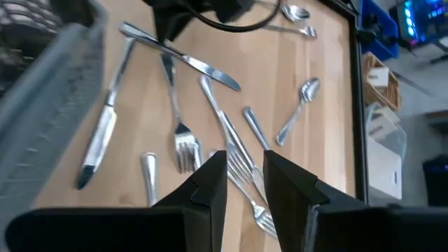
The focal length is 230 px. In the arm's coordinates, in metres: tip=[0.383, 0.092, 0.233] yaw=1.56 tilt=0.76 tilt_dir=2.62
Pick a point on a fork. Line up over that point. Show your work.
Fork: at (187, 145)
Where the gripper would land: (159, 181)
Error right in the image ~ 0.032 m
Error up in the image ~ 0.050 m
Image right, in the arm's axes = (cos(yaw), sin(yaw)) = (cos(1.56), sin(1.56)) = (0.011, 1.000)
Image up, in the arm's axes = (-sin(yaw), cos(yaw)) = (-1.000, 0.011)
Move = error right * image right + error up * image up = 0.032 * (0.011, 1.000) + 0.050 * (-1.000, 0.011) = (-0.050, 0.033) m
Goal = tip + move = (0.383, 0.092) + (-0.050, 0.033) = (0.333, 0.125) m
Distance to move = sqrt((-0.050)**2 + 0.033**2) = 0.060 m
Lined up before moving (within 0.02 m)? 0.060 >= 0.02, so no
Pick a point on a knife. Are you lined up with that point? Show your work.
Knife: at (108, 117)
Where the gripper would land: (159, 181)
Error right in the image ~ -0.075 m
Error up in the image ~ 0.080 m
Image right, in the arm's axes = (cos(yaw), sin(yaw)) = (cos(1.56), sin(1.56)) = (0.011, 1.000)
Image up, in the arm's axes = (-sin(yaw), cos(yaw)) = (-1.000, 0.011)
Move = error right * image right + error up * image up = -0.075 * (0.011, 1.000) + 0.080 * (-1.000, 0.011) = (-0.081, -0.074) m
Goal = tip + move = (0.383, 0.092) + (-0.081, -0.074) = (0.302, 0.018) m
Distance to move = sqrt((-0.081)**2 + (-0.074)**2) = 0.110 m
Lined up (within 0.02 m)? 0.110 >= 0.02, so no
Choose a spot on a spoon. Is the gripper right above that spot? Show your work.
Spoon: at (310, 88)
Where the gripper would land: (159, 181)
Error right in the image ~ 0.295 m
Error up in the image ~ 0.194 m
Image right, in the arm's axes = (cos(yaw), sin(yaw)) = (cos(1.56), sin(1.56)) = (0.011, 1.000)
Image up, in the arm's axes = (-sin(yaw), cos(yaw)) = (-1.000, 0.011)
Move = error right * image right + error up * image up = 0.295 * (0.011, 1.000) + 0.194 * (-1.000, 0.011) = (-0.191, 0.297) m
Goal = tip + move = (0.383, 0.092) + (-0.191, 0.297) = (0.192, 0.389) m
Distance to move = sqrt((-0.191)**2 + 0.297**2) = 0.353 m
Lined up (within 0.02 m)? 0.353 >= 0.02, so no
